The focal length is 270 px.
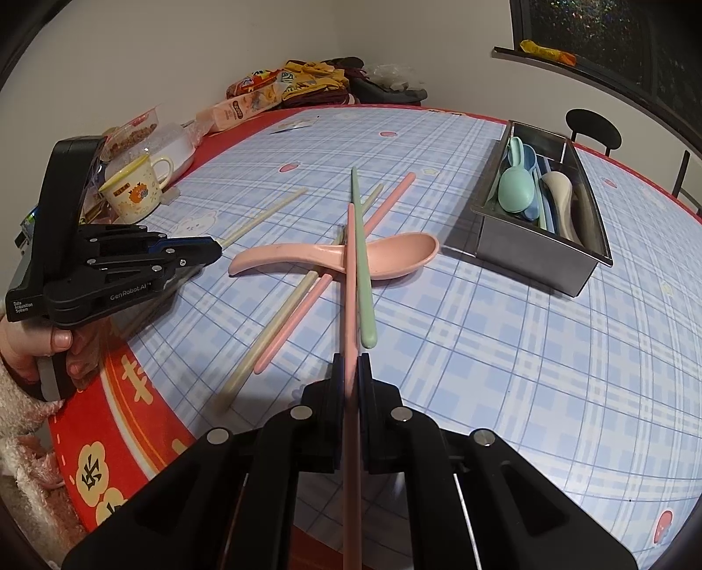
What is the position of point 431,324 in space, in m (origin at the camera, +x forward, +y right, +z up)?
(0.142, 0.045, -0.018)

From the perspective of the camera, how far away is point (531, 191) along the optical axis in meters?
0.179

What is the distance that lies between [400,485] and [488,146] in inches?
15.25

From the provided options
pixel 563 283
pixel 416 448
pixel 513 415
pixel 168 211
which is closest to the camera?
pixel 416 448

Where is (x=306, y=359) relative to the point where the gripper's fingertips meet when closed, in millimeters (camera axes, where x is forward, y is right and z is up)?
(10, -24, 0)

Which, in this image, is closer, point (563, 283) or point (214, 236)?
point (563, 283)

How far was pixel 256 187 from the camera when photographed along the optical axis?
0.939 feet

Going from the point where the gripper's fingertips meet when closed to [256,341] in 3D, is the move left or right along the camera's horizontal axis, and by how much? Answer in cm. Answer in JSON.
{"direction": "left", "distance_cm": 5.4}

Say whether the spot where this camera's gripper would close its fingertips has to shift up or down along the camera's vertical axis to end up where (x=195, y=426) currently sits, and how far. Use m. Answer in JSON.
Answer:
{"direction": "down", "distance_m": 0.038}

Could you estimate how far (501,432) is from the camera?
98 mm

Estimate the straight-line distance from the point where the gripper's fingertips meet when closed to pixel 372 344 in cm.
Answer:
1.5

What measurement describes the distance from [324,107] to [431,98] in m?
0.742

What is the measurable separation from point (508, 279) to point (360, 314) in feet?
0.327

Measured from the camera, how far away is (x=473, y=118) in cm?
39.8

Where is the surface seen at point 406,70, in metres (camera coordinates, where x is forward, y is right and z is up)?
(0.769, 0.222, 0.858)

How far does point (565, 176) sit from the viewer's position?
184 mm

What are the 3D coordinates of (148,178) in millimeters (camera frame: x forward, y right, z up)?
(292, -298, 169)

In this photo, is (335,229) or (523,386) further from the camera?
(335,229)

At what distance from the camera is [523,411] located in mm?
101

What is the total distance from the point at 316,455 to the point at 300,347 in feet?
0.277

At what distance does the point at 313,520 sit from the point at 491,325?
0.134 metres

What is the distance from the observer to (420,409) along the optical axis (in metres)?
0.114

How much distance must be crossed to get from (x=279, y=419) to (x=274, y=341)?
74mm

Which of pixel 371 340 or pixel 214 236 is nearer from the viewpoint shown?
pixel 371 340

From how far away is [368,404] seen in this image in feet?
0.276

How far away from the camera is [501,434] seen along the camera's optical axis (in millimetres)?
97

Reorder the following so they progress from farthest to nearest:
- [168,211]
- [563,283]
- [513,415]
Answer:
1. [168,211]
2. [563,283]
3. [513,415]
